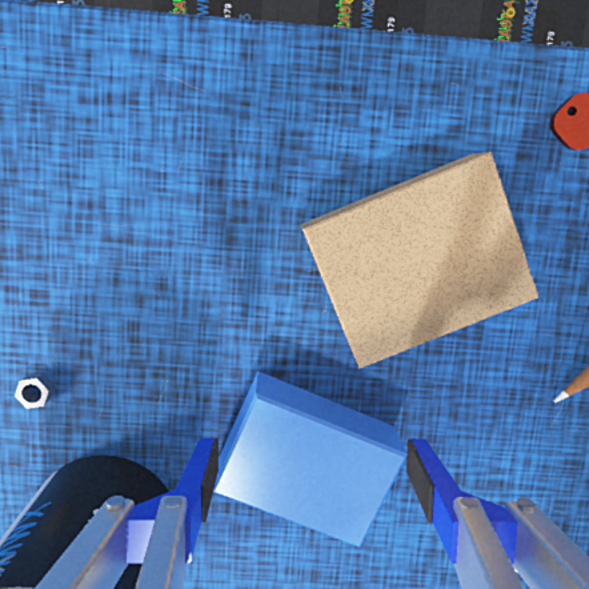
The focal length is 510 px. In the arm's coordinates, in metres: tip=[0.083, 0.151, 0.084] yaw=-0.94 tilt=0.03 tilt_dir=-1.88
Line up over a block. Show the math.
Block: pixel (309, 460)
Going straight down, the gripper lands at: (307, 414)
Gap right in the image ≈ 0.001 m
Gap up in the image ≈ -0.019 m
Image right, in the arm's axes = (cos(yaw), sin(yaw)) = (cos(-0.94), sin(-0.94)) = (0.590, -0.808)
Image up, in the arm's axes = (-sin(yaw), cos(yaw)) = (0.808, 0.590)
Move = gap right * image right + gap up * image up = 0.001 * (0.590, -0.808) + (-0.019) * (0.808, 0.590) = (-0.015, -0.012) m
Goal = tip + move = (0.083, 0.151) + (-0.015, -0.012) = (0.068, 0.139) m
Length of the move = sqrt((-0.015)^2 + (-0.012)^2) = 0.019 m
Lined up before the move (within 0.02 m)? 0.019 < 0.02, so yes
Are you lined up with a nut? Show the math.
Nut: pixel (28, 396)
Going straight down, the gripper lands at: (307, 414)
Gap right in the image ≈ -0.123 m
Gap up in the image ≈ -0.002 m
Image right, in the arm's axes = (cos(yaw), sin(yaw)) = (cos(-0.94), sin(-0.94)) = (0.590, -0.808)
Image up, in the arm's axes = (-sin(yaw), cos(yaw)) = (0.808, 0.590)
Move = gap right * image right + gap up * image up = -0.123 * (0.590, -0.808) + (-0.002) * (0.808, 0.590) = (-0.074, 0.098) m
Goal = tip + move = (0.083, 0.151) + (-0.074, 0.098) = (0.009, 0.249) m
Length of the move = sqrt((-0.074)^2 + 0.098^2) = 0.123 m
Lined up (within 0.02 m)? 0.123 >= 0.02, so no
